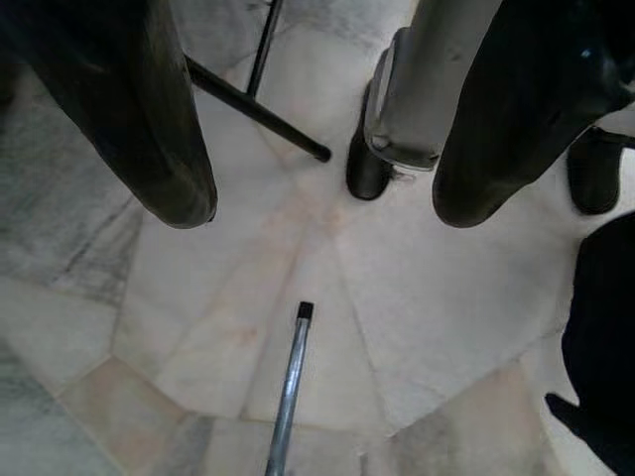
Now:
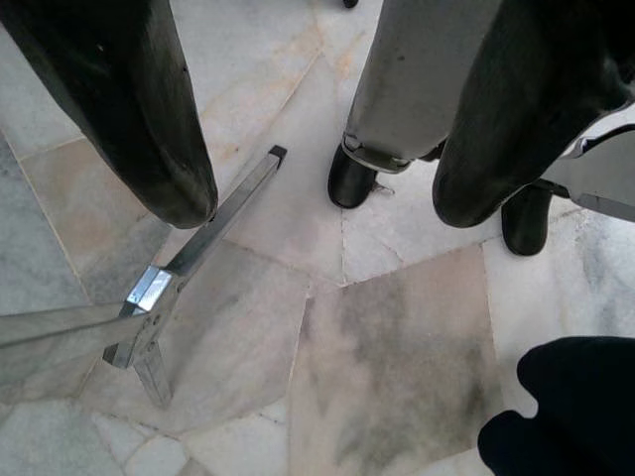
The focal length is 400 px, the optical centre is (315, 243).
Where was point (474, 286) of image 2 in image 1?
[522, 402]
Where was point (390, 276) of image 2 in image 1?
[434, 414]
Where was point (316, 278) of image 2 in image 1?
[362, 434]
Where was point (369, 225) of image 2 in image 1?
[401, 370]
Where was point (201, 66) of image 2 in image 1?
[198, 261]
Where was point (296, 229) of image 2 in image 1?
[331, 393]
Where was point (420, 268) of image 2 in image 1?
[462, 398]
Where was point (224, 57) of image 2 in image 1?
[217, 245]
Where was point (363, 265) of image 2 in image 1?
[405, 410]
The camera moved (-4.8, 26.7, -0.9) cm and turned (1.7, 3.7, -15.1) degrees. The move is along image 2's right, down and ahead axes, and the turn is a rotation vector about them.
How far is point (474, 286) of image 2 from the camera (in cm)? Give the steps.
In image 1: (522, 402)
Lens distortion: small
Corrected for the turn = (522, 402) rotated by (-1.7, -3.7, 15.1) degrees = (444, 456)
Parallax in y = 456 - 286 = 170 px
Pixels from centre = 456 - 243 = 213 px
Depth = (focal length * move down - pixels from centre * move ahead) / parallax = (400 * 26.7 - 213 * (-0.9)) / 170 = (10680 - (-191.7)) / 170 = 10871.7 / 170 = 64.0 cm
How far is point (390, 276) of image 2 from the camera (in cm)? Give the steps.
In image 1: (434, 414)
Lens distortion: small
Corrected for the turn = (434, 414) rotated by (-1.7, -3.7, 15.1) degrees = (358, 448)
Parallax in y = 448 - 276 = 172 px
Pixels from centre = 448 - 243 = 205 px
Depth = (focal length * move down - pixels from centre * move ahead) / parallax = (400 * 26.7 - 205 * (-0.9)) / 172 = (10680 - (-184.5)) / 172 = 10864.5 / 172 = 63.2 cm
